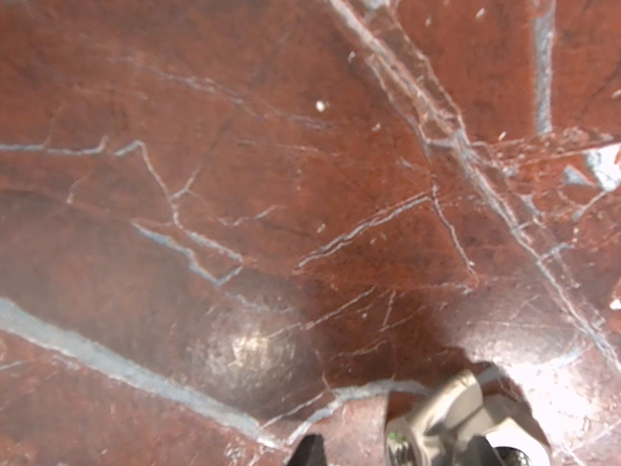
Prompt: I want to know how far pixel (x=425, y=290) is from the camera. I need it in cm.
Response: 9.5

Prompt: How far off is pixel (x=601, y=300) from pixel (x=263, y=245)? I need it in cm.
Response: 8.3

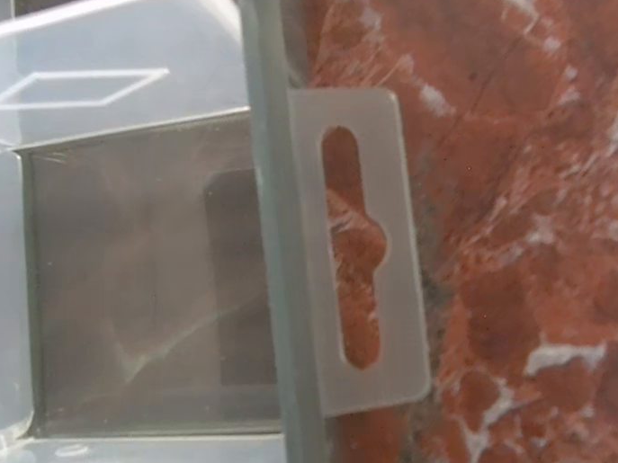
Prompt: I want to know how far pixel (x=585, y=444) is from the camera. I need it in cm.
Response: 11.6

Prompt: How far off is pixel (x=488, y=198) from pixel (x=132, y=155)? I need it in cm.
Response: 8.2

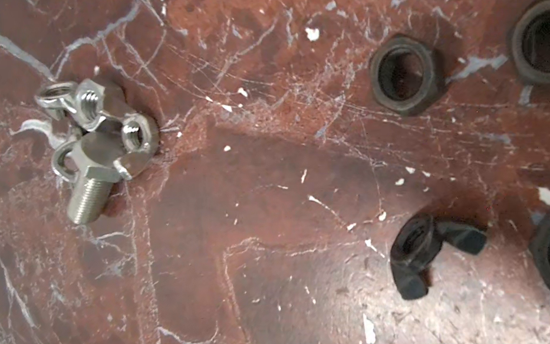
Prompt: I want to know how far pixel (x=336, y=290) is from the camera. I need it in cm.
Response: 16.6

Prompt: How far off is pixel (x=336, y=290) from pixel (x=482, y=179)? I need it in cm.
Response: 7.5

